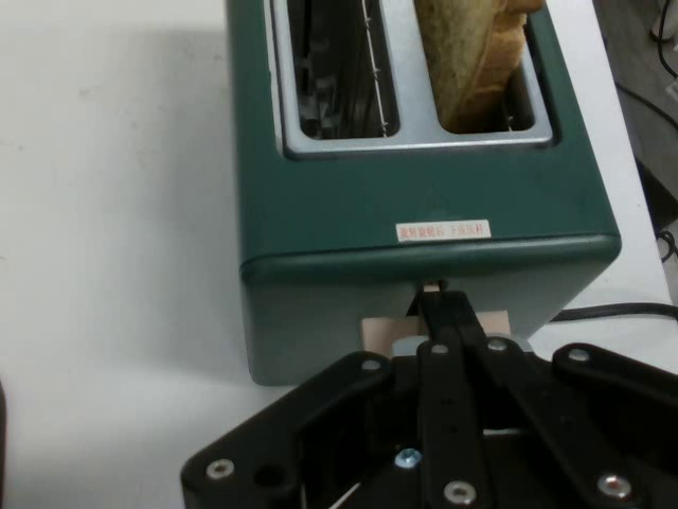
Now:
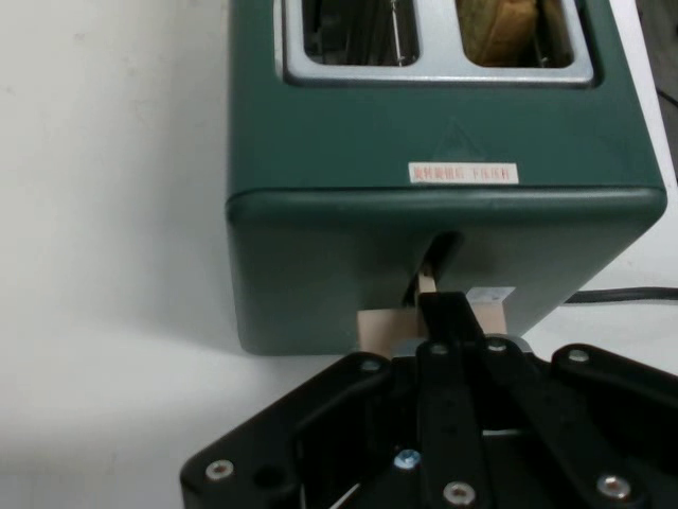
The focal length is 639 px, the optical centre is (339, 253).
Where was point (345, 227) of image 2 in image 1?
[344, 282]
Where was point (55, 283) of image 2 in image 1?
[76, 328]
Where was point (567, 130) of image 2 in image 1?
[531, 187]
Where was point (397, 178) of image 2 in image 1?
[387, 238]
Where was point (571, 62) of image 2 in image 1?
[533, 124]
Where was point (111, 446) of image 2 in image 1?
[137, 478]
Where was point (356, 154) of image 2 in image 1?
[350, 218]
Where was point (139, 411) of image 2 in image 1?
[160, 444]
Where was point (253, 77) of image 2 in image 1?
[257, 155]
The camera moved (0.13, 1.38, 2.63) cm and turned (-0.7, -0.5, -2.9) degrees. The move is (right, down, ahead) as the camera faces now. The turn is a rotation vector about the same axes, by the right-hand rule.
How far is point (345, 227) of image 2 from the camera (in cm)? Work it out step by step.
Match in image 1: (344, 282)
Lens distortion: small
Without the rotation = (344, 282) rotated by (0.7, 0.5, 2.9) degrees = (348, 275)
Parallax in y = 275 - 227 = 48 px
Pixels from centre = 275 - 253 = 22 px
Depth = (focal length * move down - pixels from centre * move ahead) / parallax = (639 * 1.38 - 22 * 2.63) / 48 = (881.82 - 57.86) / 48 = 823.96 / 48 = 17.2 cm
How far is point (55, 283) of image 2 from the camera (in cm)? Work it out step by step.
Match in image 1: (76, 328)
Lens distortion: small
Without the rotation = (76, 328) rotated by (0.7, 0.5, 2.9) degrees = (80, 307)
Parallax in x = 80 - 55 = 25 px
Pixels from centre = 80 - 339 = -259 px
Depth = (focal length * move right - pixels from centre * move ahead) / parallax = (639 * 0.13 - (-259) * 2.63) / 25 = (83.07 - (-681.17)) / 25 = 764.24 / 25 = 30.6 cm
